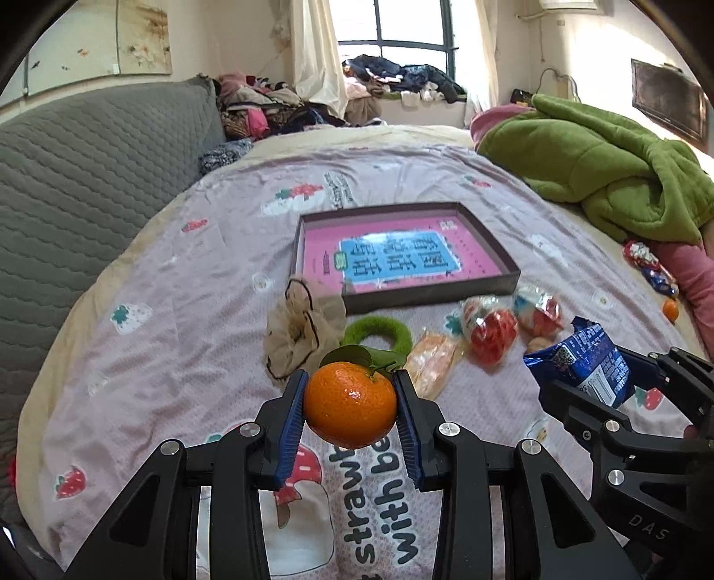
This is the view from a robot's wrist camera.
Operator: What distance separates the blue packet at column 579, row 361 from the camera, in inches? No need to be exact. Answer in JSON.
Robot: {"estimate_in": 4}
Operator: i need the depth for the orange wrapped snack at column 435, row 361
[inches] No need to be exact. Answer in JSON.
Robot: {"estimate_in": 9}
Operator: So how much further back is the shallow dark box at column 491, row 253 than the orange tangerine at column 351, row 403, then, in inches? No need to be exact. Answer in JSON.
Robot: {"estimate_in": 11}
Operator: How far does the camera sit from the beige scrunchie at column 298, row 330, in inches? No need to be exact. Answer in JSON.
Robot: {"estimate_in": 11}
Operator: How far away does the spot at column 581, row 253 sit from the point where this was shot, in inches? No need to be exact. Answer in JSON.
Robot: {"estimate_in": 15}
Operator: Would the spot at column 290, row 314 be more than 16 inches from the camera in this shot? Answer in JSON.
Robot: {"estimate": false}
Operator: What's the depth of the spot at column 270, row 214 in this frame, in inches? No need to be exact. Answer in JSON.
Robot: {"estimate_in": 21}
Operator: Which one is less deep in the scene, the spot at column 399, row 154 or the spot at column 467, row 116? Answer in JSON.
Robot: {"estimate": "spot at column 399, row 154"}
